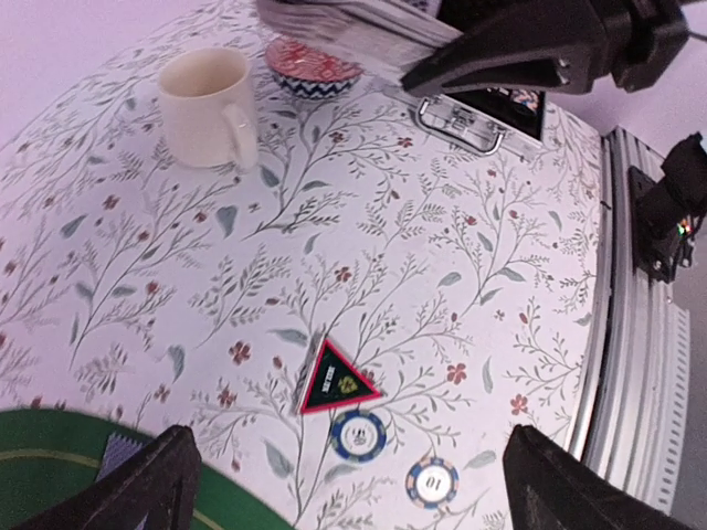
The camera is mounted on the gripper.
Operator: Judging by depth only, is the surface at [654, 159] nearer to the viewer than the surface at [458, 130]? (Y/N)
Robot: N
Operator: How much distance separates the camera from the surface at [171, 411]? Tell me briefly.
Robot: Looks like 9.3 in.
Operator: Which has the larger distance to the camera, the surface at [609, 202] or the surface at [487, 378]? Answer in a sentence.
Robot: The surface at [609, 202] is more distant.
